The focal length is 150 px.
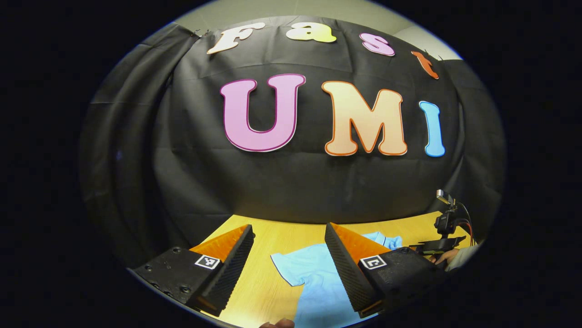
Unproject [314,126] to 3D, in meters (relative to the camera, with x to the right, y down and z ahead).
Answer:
(0.078, -0.147, 0.454)

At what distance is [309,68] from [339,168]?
43.6 cm

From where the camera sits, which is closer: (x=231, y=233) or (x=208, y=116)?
(x=231, y=233)

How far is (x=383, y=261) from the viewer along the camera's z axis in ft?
0.179

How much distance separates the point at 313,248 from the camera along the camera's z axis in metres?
0.381

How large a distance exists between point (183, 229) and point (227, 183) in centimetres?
45.7

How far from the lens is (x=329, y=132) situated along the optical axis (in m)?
0.452

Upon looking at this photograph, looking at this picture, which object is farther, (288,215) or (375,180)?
(288,215)

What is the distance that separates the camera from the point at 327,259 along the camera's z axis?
0.325m

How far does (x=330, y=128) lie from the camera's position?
0.449 meters

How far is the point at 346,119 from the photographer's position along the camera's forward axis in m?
0.438

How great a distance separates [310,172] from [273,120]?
0.764ft

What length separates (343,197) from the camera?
19.32 inches

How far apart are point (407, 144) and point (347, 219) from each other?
0.413 m

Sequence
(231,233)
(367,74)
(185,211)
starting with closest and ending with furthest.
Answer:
(231,233)
(367,74)
(185,211)

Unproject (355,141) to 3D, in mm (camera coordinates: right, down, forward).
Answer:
(219, -95, 446)

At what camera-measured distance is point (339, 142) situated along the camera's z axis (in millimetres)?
451

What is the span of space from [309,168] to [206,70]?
0.703 metres

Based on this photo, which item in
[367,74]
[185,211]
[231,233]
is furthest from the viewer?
[185,211]

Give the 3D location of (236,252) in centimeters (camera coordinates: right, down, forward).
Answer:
(-4.1, 7.4, 8.7)

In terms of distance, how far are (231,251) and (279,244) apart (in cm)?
38.6

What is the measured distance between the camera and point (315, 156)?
18.52 inches

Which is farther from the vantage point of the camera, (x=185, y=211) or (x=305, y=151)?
(x=185, y=211)
